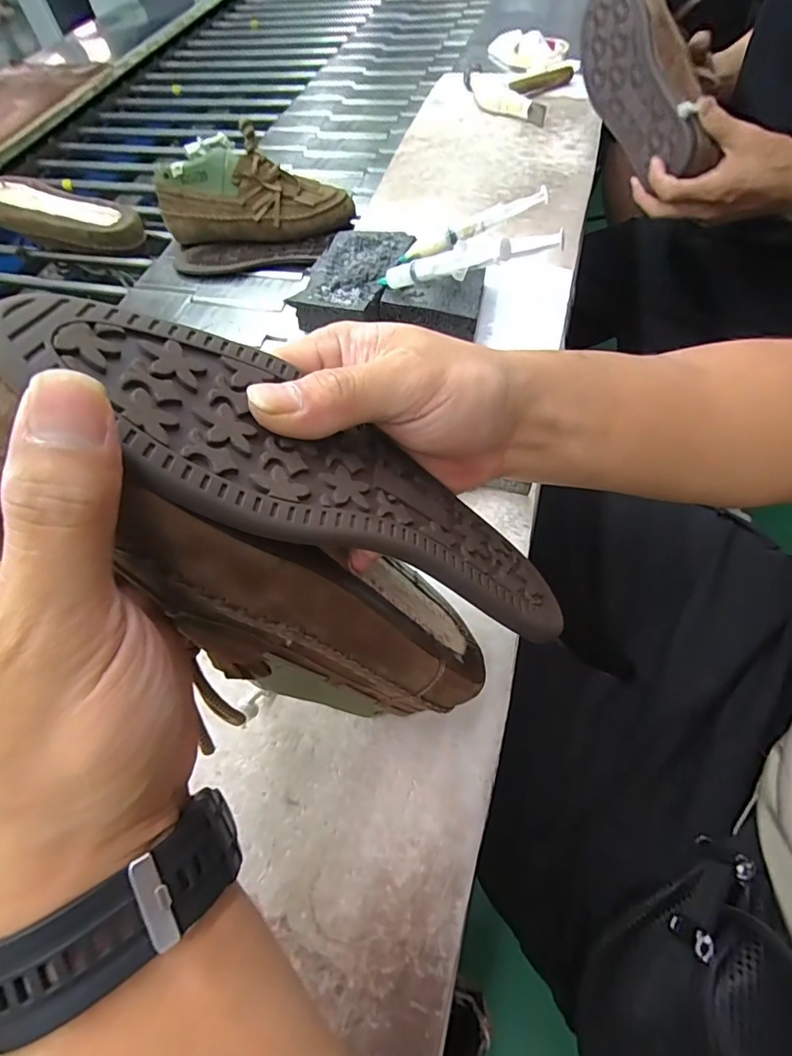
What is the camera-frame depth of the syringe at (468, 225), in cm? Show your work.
Edges: (399, 260), (547, 192)
True span parallel to the image plane ≈ 15.0 cm
Span in the image = √((547 - 399)² + (260 - 192)²) = 163 px
Focal length ≈ 500 px
Distance = focal length × true span / span in the image = 500 × 15.0 / 163 = 46.0 cm
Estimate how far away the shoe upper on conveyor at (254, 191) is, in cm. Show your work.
Edges: (158, 203), (350, 195)
True span parallel to the image plane ≈ 25.1 cm
Span in the image = √((350 - 158)² + (203 - 195)²) = 192 px
Distance = focal length × true span / span in the image = 500 × 25.1 / 192 = 65.4 cm
